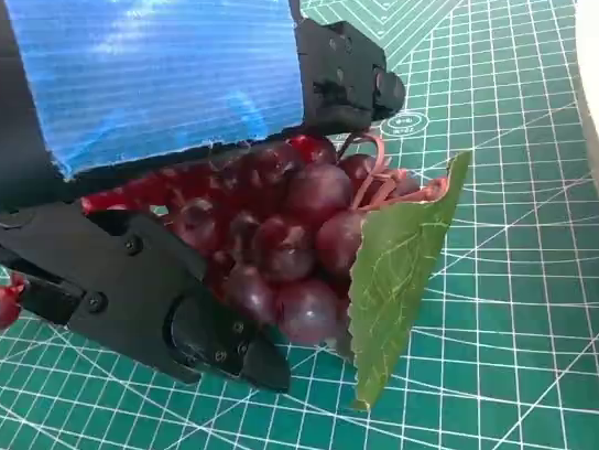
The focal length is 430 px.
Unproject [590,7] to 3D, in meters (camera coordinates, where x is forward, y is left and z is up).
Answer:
(0.110, -0.075, 0.056)

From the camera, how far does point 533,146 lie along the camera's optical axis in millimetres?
169

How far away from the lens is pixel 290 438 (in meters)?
0.127

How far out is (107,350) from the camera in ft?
0.553

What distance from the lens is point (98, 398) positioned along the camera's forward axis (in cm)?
15.6

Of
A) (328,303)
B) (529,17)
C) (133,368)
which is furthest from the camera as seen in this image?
(529,17)

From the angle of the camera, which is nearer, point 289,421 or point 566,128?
point 289,421

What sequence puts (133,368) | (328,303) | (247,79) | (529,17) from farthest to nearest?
(529,17)
(133,368)
(328,303)
(247,79)

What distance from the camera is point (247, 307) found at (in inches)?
4.62

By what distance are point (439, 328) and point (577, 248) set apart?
5.1 centimetres

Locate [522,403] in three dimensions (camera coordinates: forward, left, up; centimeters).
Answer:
(11.5, -5.9, -4.7)

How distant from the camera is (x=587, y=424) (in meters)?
0.107

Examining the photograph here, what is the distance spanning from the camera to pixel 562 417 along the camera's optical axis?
11.0 centimetres

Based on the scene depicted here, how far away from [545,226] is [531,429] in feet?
0.219

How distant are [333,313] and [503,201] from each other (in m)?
0.084

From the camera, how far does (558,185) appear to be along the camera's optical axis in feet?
0.504

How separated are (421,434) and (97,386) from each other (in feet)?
0.378

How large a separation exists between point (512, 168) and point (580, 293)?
0.186 ft

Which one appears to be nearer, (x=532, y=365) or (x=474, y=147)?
(x=532, y=365)

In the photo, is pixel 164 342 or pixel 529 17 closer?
pixel 164 342

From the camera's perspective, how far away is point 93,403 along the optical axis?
15.5 centimetres

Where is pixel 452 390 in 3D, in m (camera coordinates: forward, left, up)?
(0.122, -0.043, -0.047)

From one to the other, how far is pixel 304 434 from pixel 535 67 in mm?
187
